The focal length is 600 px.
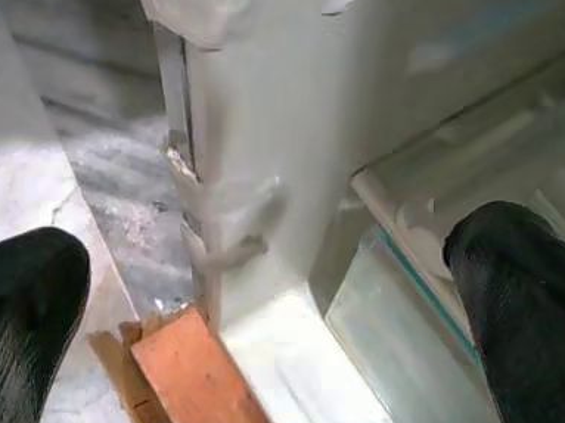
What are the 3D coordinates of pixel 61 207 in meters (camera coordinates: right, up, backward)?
(-0.293, 0.005, -0.752)

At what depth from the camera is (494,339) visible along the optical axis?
0.299 feet

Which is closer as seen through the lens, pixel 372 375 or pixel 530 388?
pixel 530 388

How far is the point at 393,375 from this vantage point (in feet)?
1.336

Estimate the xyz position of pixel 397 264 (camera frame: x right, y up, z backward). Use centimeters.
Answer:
(5.7, -2.7, -30.1)

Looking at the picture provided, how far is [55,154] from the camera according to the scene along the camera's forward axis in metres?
0.778

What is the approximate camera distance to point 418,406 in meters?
0.400

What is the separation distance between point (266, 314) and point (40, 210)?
1.377 ft

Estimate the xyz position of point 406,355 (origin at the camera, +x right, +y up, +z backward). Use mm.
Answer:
(77, -91, -376)

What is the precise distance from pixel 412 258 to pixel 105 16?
73.7cm

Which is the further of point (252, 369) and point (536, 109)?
point (252, 369)

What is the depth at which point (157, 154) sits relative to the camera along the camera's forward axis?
2.585 ft

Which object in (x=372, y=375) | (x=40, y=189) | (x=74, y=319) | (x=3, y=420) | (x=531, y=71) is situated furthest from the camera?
(x=40, y=189)

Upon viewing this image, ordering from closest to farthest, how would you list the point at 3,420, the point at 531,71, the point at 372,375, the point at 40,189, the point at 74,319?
the point at 3,420, the point at 74,319, the point at 531,71, the point at 372,375, the point at 40,189

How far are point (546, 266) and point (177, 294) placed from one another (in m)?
0.672

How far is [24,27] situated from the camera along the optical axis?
0.844m

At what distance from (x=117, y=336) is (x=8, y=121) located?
0.347m

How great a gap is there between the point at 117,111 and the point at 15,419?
780 mm

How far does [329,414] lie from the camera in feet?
1.513

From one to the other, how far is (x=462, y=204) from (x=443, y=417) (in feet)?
0.562

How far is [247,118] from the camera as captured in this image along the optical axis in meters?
0.182

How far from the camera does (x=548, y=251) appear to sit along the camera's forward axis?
0.084m

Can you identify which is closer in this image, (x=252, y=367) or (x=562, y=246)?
(x=562, y=246)
